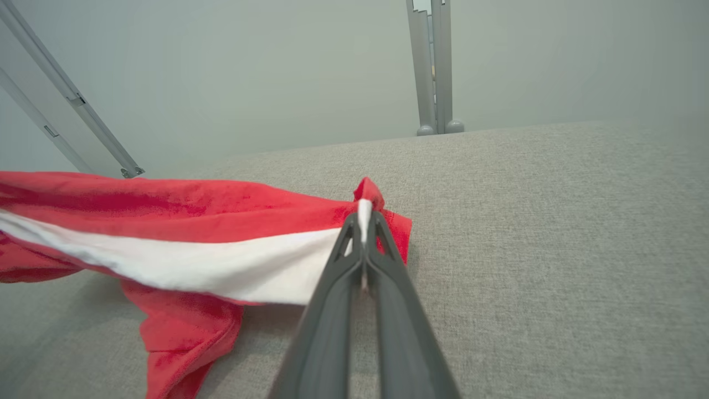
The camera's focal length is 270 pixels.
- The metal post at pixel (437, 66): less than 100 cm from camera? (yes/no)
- yes
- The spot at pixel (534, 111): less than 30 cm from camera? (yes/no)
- no
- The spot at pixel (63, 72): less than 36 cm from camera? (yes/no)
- no
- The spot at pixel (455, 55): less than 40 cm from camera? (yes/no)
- no
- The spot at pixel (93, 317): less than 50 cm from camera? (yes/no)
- yes
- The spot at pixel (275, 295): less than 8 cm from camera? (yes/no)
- no
